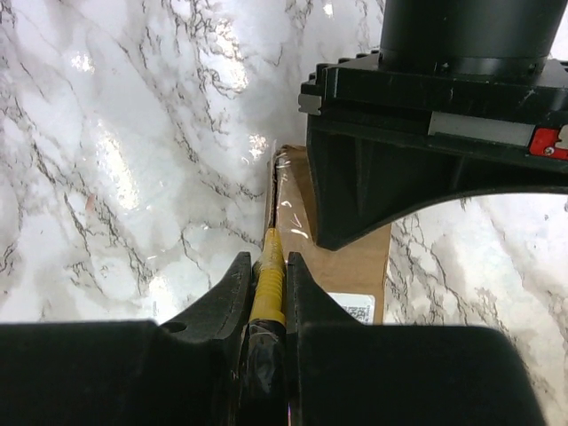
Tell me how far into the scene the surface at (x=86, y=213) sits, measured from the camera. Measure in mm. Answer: 252 millimeters
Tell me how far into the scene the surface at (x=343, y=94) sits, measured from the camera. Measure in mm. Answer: 119 millimeters
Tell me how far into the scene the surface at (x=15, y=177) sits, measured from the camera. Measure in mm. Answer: 244 millimeters
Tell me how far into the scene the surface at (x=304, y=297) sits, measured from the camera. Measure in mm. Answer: 94 millimeters
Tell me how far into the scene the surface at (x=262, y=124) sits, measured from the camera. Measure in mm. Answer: 266 millimeters
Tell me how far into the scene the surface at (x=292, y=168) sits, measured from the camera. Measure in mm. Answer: 203 millimeters
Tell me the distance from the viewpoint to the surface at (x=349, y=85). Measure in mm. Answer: 117 millimeters
